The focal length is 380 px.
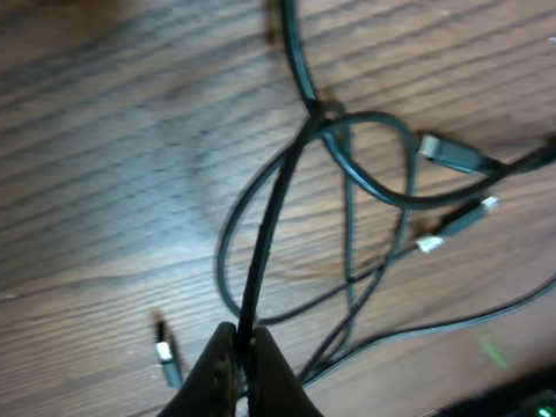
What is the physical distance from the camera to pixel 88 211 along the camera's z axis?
4.79 inches

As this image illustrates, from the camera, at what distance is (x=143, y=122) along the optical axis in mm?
109

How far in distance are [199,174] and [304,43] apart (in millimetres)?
53

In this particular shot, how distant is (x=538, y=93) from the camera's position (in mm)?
162

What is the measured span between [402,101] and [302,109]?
0.129ft

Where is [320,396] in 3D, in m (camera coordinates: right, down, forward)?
(0.032, 0.147, 0.296)

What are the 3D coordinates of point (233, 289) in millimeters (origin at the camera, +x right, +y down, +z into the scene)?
(-21, 37, 174)

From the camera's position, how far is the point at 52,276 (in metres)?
0.133

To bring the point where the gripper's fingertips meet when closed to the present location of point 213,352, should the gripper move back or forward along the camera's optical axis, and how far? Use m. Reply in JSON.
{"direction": "back", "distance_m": 0.021}

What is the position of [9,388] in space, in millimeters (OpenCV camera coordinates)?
(-125, 84, 163)

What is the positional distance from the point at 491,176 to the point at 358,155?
6.9 cm

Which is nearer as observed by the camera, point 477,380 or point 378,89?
point 378,89

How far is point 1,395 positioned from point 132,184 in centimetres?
13.3

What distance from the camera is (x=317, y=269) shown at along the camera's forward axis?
0.612 ft

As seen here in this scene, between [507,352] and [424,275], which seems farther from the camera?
[507,352]

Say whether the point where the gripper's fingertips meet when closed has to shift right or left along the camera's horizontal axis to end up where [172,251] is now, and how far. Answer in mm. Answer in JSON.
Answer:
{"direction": "left", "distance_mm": 33}

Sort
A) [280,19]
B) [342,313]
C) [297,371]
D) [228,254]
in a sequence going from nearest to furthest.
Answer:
[280,19], [228,254], [342,313], [297,371]

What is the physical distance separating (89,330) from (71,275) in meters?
0.036

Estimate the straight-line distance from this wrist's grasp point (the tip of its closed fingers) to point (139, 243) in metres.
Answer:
0.065

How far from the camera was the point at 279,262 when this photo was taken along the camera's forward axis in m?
0.173

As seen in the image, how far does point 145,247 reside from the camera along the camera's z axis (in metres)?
0.140

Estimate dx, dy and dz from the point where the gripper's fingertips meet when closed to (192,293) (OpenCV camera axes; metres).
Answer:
(-0.030, 0.004, 0.071)

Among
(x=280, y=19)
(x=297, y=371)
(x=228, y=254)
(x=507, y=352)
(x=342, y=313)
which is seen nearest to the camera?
(x=280, y=19)

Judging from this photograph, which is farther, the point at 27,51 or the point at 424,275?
the point at 424,275

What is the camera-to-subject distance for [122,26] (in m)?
0.092

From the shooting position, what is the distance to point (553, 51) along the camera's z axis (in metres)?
0.150
